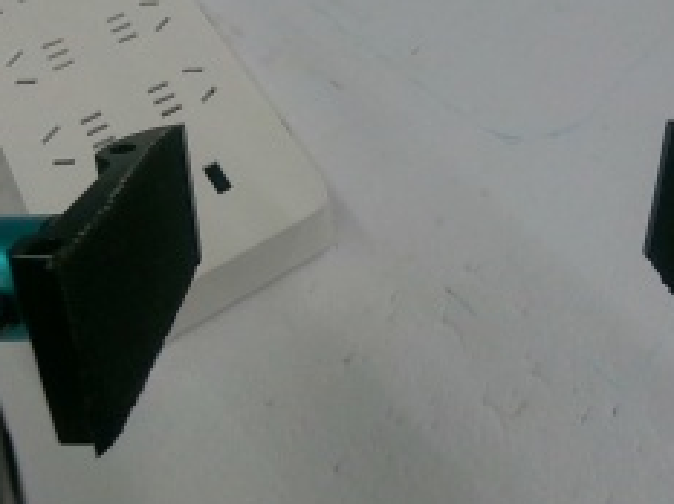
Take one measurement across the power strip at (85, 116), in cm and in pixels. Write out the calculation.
Real size ≈ 8.6 cm
Edge pixels: (11, 170), (212, 27)
Apparent size = √((212 - 11)² + (170 - 27)²) = 247 px
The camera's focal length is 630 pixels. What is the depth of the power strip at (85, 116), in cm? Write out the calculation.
Distance from the camera = focal length · real size / apparent size = 630 · 8.6 / 247 = 21.9 cm
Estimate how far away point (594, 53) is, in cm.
27.5
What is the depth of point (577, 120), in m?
0.257
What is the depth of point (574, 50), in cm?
27.6
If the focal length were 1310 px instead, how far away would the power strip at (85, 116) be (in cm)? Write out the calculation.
Distance from the camera = focal length · real size / apparent size = 1310 · 8.6 / 247 = 45.6 cm
